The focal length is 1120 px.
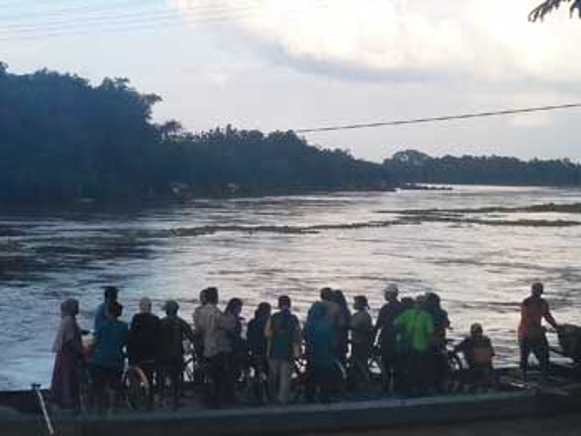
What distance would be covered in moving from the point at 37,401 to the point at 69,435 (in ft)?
3.66

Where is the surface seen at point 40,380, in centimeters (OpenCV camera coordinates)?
(-436, 283, 1926)

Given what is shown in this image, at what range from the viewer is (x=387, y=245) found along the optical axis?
57093mm

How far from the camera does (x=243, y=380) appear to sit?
15.4 meters

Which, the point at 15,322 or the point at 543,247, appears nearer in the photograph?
the point at 15,322

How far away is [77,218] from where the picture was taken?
79.5 m

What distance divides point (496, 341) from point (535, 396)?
8.98 metres

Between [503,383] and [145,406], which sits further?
[503,383]

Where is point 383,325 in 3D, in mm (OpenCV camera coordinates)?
(1297, 1497, 15538)

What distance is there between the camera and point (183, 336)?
581 inches

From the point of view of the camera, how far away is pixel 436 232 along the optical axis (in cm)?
7063

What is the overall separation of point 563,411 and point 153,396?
624cm

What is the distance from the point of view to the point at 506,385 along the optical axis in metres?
16.8

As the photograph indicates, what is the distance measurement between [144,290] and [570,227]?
51.8 meters

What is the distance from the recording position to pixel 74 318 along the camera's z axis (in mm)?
13362

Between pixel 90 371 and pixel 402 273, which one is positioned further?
pixel 402 273

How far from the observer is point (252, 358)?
48.8ft

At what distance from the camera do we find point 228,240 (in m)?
57.4

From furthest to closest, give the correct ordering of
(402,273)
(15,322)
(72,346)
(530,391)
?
(402,273) → (15,322) → (530,391) → (72,346)

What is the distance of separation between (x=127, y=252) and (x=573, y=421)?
34390mm

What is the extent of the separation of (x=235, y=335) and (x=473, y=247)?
44495 mm

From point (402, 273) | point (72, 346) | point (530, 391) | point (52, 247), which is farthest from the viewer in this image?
point (52, 247)

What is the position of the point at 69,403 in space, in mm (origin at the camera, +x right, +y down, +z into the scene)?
(-2776, 2326, 13839)
